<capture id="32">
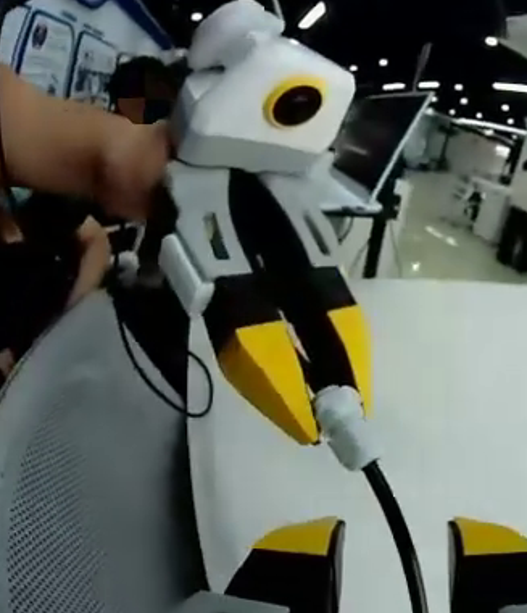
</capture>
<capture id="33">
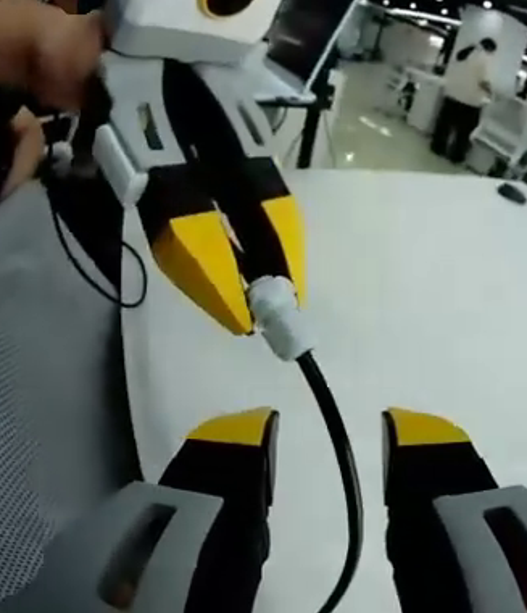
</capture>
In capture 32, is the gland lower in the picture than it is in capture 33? yes
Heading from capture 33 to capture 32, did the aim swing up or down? up
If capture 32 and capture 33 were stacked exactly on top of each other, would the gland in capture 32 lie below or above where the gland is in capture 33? below
